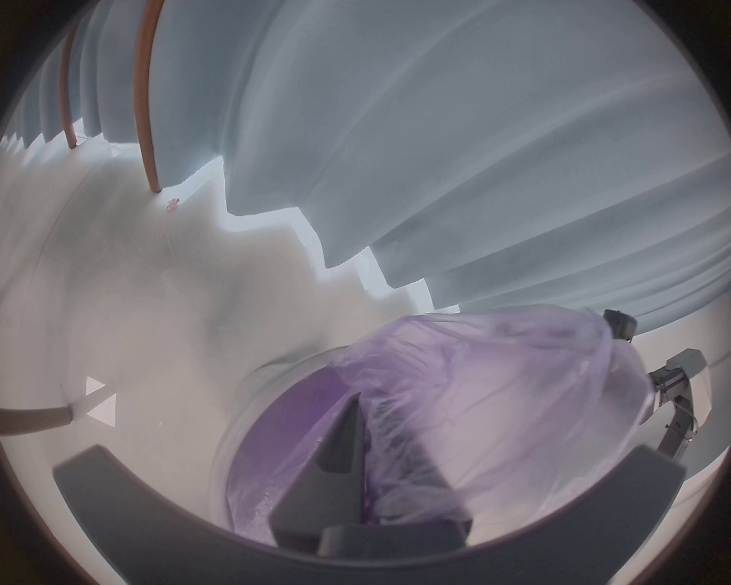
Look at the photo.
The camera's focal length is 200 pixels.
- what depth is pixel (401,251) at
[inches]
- 16 inches
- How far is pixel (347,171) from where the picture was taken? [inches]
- 10 inches
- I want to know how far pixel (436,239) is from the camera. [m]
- 0.34 metres
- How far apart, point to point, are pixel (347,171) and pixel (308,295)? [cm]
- 25 centimetres
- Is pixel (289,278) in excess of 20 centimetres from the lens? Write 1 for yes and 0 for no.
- 1
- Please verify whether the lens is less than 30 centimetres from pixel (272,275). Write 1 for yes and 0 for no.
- 0
